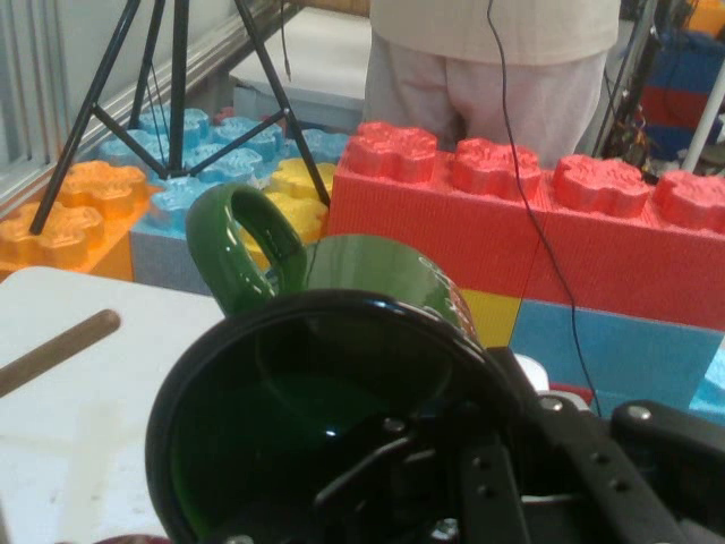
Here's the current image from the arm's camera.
**Range to the person at (499,68)? Answer in a sentence.**
The person at (499,68) has a depth from the camera of 3.4 feet.

**Which is nearest the camera out of pixel (214,42) and pixel (291,136)? Answer in a sentence.**
Looking at pixel (214,42) and pixel (291,136), the camera sits closer to pixel (291,136).

**What's the z-distance of pixel (348,25) from the camera? Answer in a sentence.**
The camera depth at pixel (348,25) is 6.4 feet.

**Estimate the real-world distance between the person at (499,68) and pixel (74,368). Answer in a sentence.**
In the real scene, the person at (499,68) and pixel (74,368) are separated by 2.4 feet, point to point.

**From the camera's point of view, is pixel (545,91) more than 2 feet away? Write 1 for yes and 0 for no.**
1

**Pixel (205,17) and pixel (572,285): which one is nearer to the camera? Answer in a sentence.**
Out of pixel (205,17) and pixel (572,285), closest to the camera is pixel (572,285).

**What's the camera depth reading for pixel (74,368)? Answer in a sentence.**
In this image, the depth of pixel (74,368) is roughly 2.1 feet.

